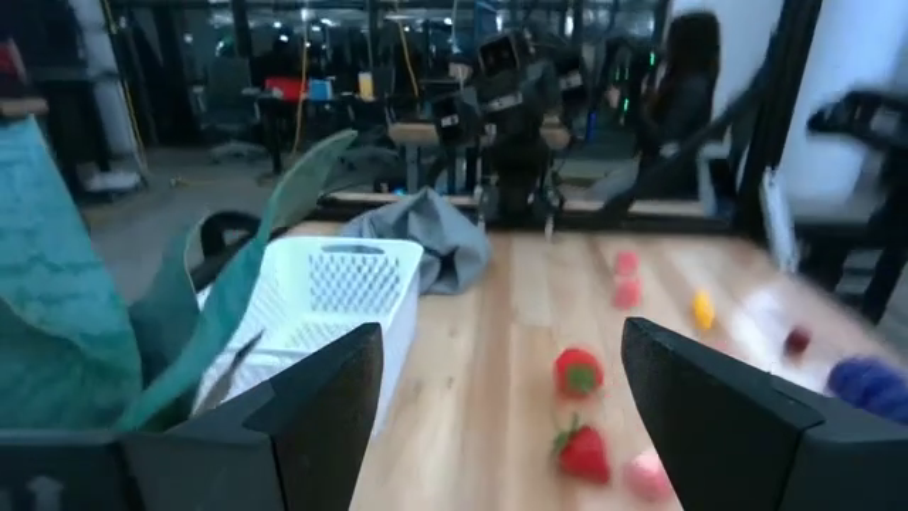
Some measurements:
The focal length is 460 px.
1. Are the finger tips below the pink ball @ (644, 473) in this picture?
no
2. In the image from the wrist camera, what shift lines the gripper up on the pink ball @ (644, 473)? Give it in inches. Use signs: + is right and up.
[4.2, -6.7]
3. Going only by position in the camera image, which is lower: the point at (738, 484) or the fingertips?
the point at (738, 484)
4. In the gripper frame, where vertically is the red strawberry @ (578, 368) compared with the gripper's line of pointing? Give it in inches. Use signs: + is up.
-5.8
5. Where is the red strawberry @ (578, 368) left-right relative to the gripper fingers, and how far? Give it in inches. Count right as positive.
3.2
